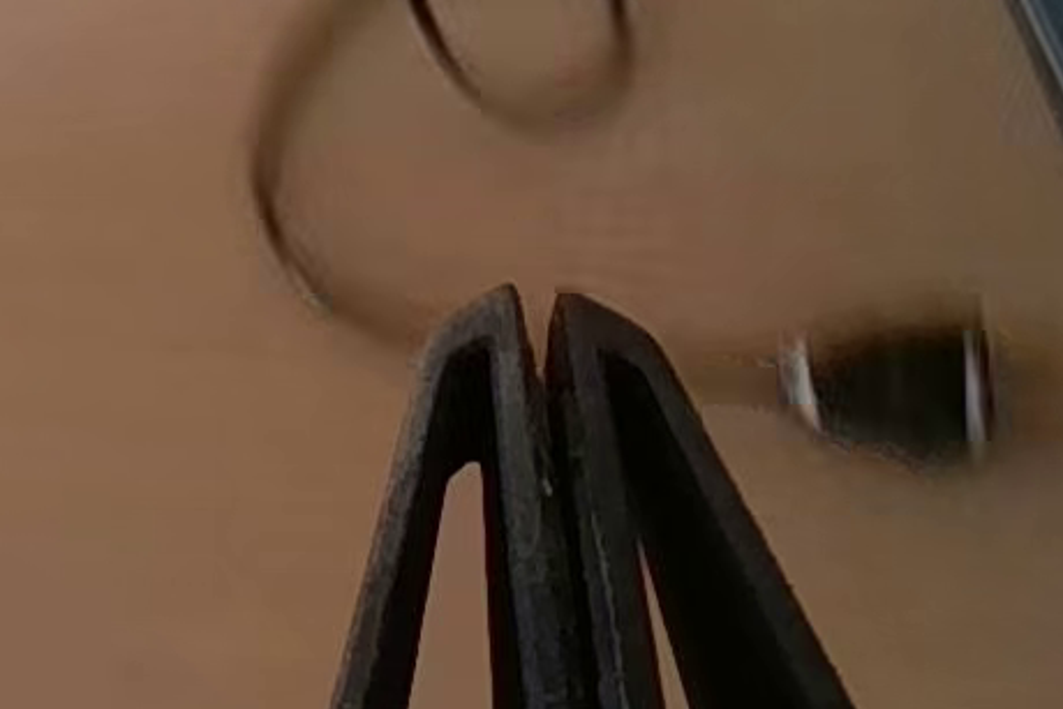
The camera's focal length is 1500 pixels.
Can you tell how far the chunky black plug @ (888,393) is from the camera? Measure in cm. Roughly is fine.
31 cm
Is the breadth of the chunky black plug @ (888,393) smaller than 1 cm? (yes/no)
no
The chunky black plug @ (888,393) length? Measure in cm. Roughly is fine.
4 cm
